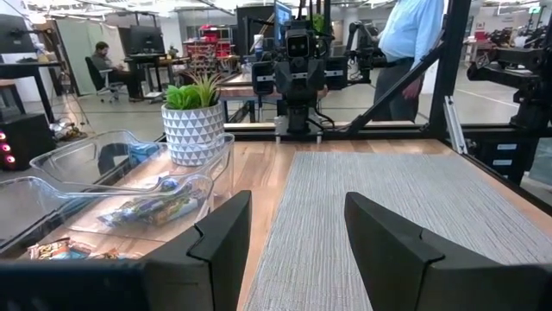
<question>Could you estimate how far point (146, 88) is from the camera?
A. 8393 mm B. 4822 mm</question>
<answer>B.</answer>
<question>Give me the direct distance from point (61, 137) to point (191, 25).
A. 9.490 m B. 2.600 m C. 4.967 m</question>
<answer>B.</answer>
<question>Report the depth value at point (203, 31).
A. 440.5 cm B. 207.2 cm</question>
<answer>A.</answer>
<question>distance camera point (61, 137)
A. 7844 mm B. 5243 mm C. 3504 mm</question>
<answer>C.</answer>
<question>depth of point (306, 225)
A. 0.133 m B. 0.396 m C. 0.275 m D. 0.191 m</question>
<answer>B.</answer>
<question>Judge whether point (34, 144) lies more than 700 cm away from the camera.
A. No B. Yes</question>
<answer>A.</answer>
